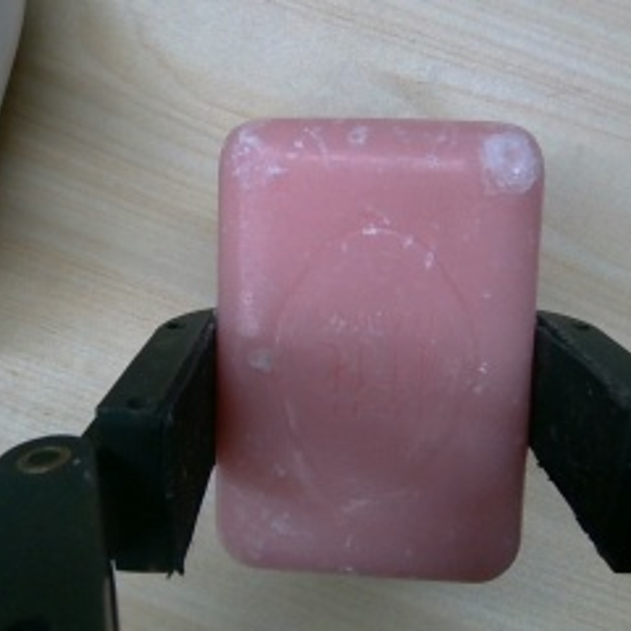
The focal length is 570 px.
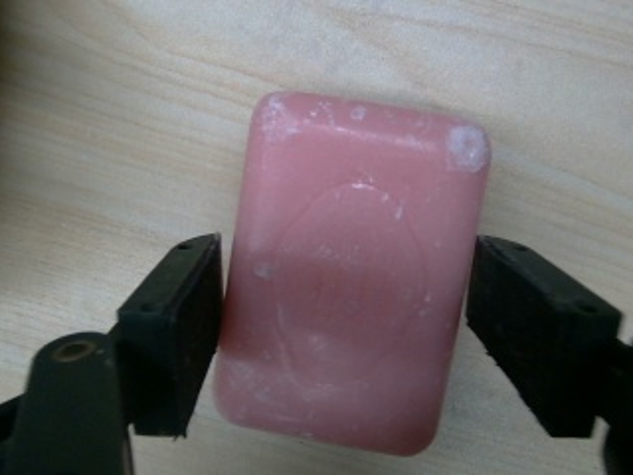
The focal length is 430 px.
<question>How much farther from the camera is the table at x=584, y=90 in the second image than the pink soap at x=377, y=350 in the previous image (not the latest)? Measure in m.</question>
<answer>0.028m</answer>
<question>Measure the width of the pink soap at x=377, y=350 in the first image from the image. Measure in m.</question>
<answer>0.048m</answer>
